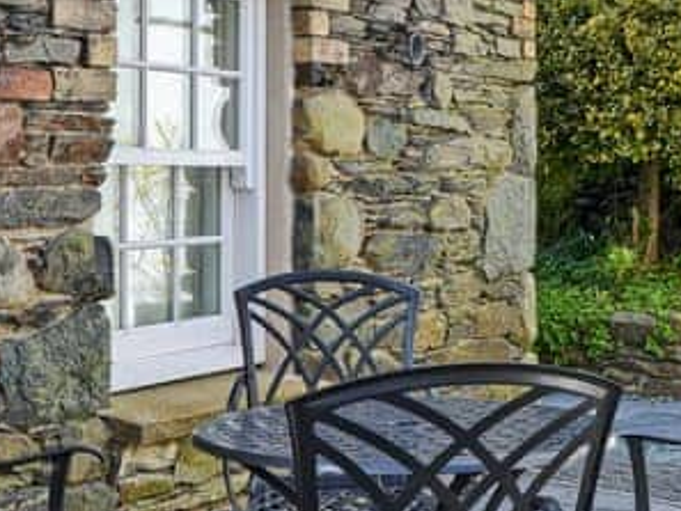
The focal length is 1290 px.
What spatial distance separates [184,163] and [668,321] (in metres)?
4.62

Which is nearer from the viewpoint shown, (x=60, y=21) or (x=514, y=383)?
(x=514, y=383)

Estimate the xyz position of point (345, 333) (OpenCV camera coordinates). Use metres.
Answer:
(0.01, 0.24, 3.98)

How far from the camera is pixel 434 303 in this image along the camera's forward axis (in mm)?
5820

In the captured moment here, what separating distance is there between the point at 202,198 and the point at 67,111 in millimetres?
1051

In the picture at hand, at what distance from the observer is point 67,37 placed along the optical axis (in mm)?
3732

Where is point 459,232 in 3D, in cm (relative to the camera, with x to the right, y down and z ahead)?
(55, -11, 598)

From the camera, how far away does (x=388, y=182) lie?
540 cm

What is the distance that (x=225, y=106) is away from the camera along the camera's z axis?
4772mm

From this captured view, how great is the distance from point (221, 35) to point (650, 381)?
4.60m

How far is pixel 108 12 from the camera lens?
3.88 metres

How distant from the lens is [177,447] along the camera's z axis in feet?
13.9

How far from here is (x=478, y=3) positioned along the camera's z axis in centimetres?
610

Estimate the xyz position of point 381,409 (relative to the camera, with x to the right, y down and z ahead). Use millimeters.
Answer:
(108, 403, 3468)

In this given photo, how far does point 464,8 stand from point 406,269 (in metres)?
1.31

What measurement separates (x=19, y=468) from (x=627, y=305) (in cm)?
560

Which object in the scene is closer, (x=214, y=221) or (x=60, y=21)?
(x=60, y=21)

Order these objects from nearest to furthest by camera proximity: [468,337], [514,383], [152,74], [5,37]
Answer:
[514,383]
[5,37]
[152,74]
[468,337]

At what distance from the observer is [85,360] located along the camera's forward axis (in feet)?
12.6

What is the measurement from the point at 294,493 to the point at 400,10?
333 cm

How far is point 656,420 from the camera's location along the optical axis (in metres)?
3.38

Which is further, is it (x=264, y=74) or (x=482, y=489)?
(x=264, y=74)

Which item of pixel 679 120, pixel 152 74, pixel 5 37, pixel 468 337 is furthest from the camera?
pixel 679 120
